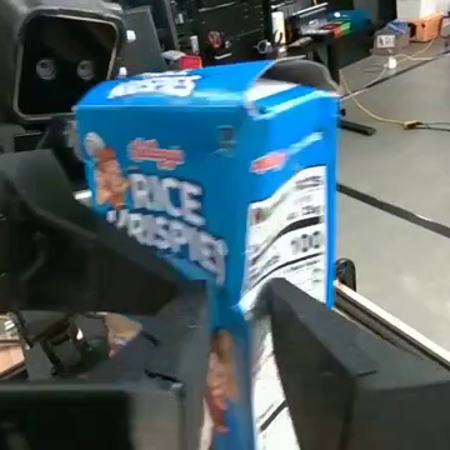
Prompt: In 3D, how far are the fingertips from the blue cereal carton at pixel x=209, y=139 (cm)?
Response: 4.2 centimetres

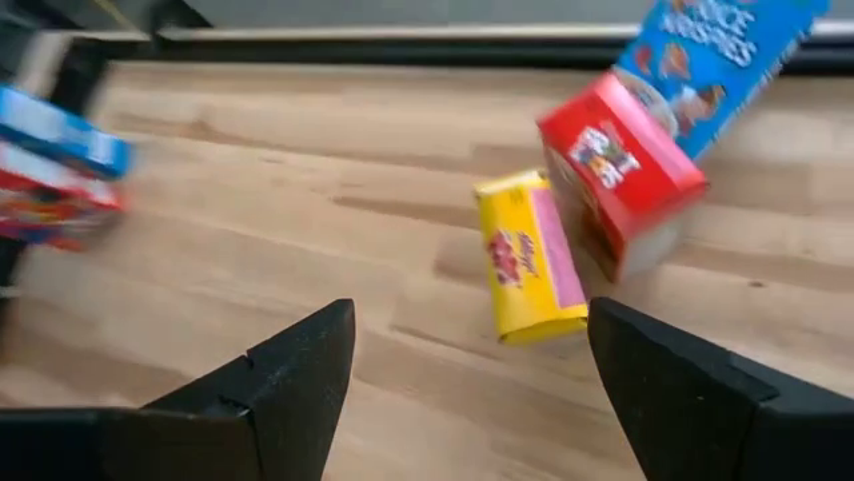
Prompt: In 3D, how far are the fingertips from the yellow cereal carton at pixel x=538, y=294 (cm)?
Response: 8.2 centimetres

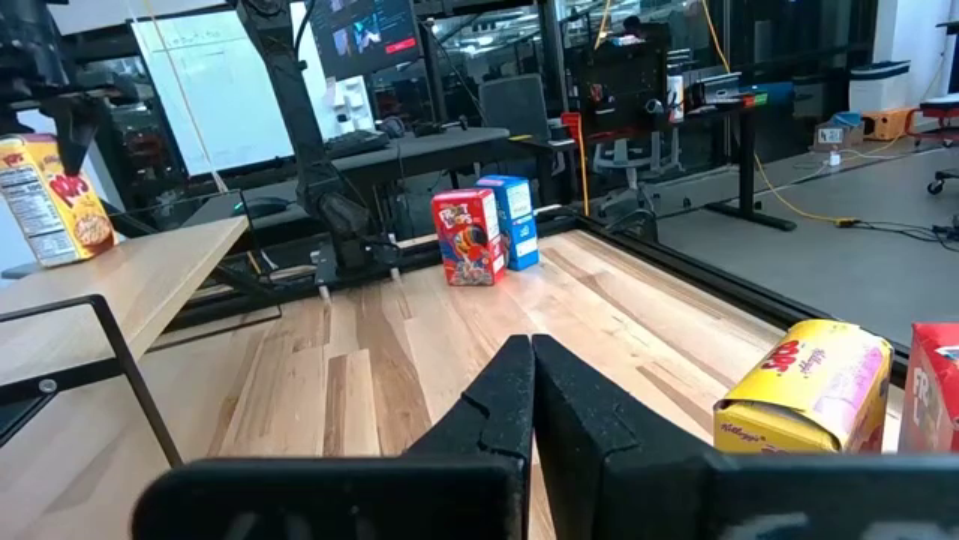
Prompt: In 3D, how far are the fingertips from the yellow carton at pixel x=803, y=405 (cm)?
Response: 11.7 centimetres

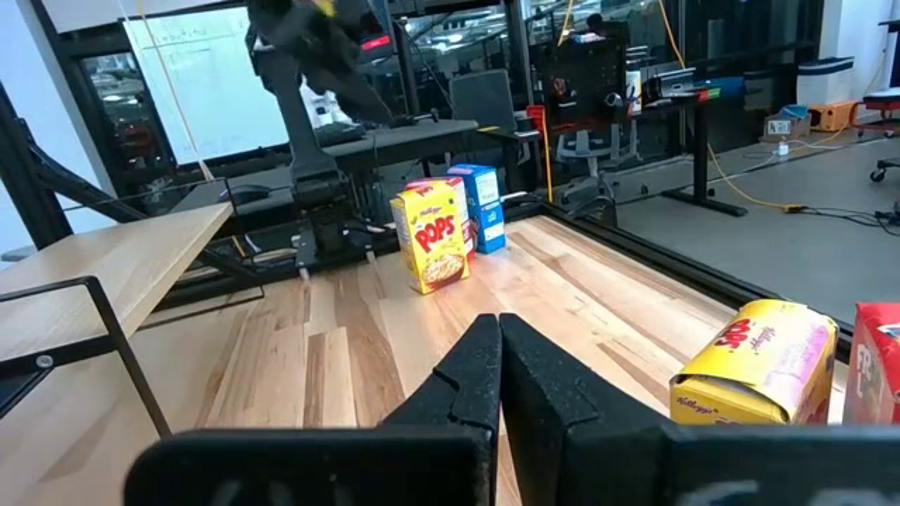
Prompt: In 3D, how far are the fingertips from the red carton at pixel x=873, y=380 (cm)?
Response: 18.5 centimetres

